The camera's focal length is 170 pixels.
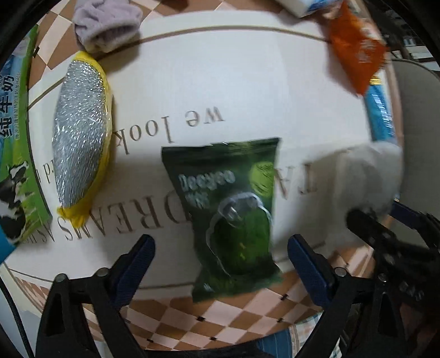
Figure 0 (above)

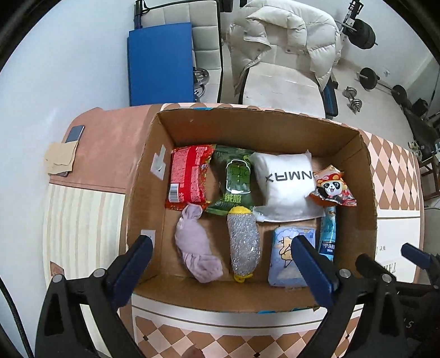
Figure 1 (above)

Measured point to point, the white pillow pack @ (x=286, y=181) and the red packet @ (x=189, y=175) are 0.15 m apart.
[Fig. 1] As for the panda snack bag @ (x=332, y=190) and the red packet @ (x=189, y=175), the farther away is the red packet.
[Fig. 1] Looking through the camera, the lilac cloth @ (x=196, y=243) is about 0.23 m away.
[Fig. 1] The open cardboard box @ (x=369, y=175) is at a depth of 0.19 m.
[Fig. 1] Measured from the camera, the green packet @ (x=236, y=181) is 0.26 m away.
